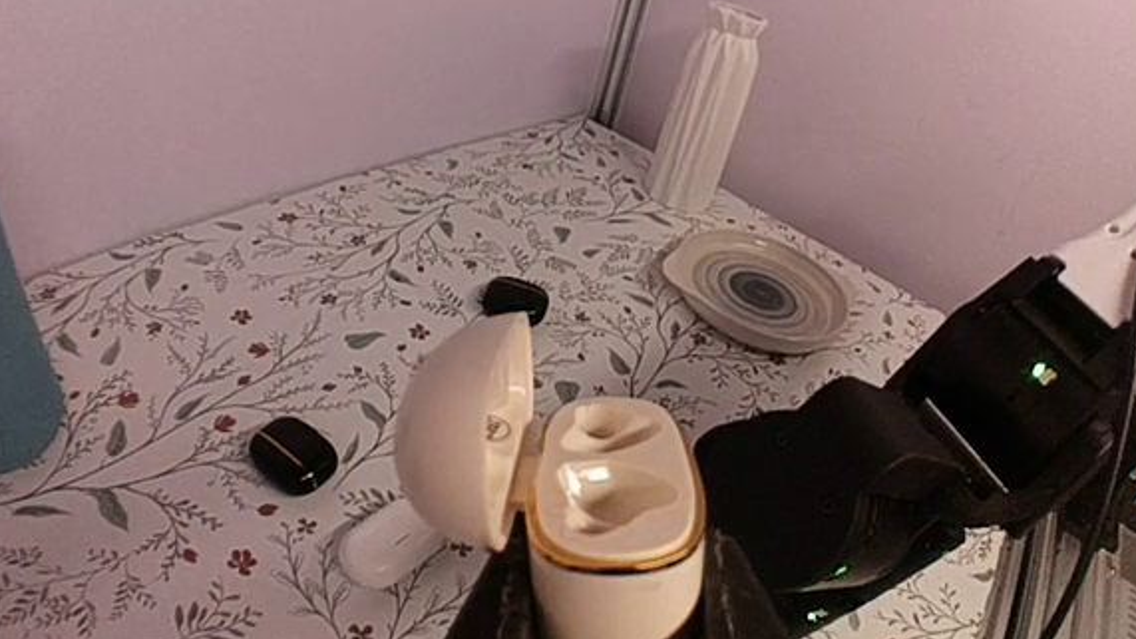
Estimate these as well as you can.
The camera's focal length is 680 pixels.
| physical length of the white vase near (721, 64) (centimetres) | 24 |
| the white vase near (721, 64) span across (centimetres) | 8 |
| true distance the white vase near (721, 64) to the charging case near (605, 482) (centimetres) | 67 |
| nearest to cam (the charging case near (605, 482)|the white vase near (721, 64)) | charging case |
